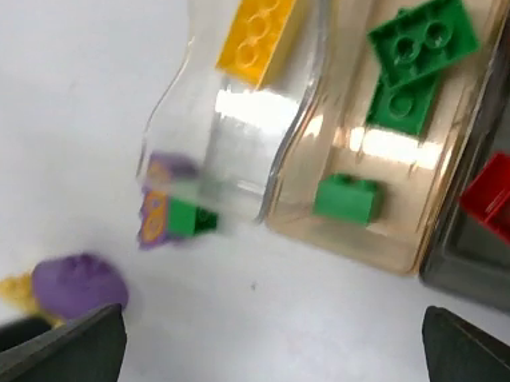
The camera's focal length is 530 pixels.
In the camera view, does sliding the green lego brick at x=427, y=38 away from the yellow lego at x=273, y=8 mean moving it left or right? right
In a mirror-image copy of this picture, where would the yellow lego at x=273, y=8 be relative to the green lego brick at x=427, y=38: left or right? right
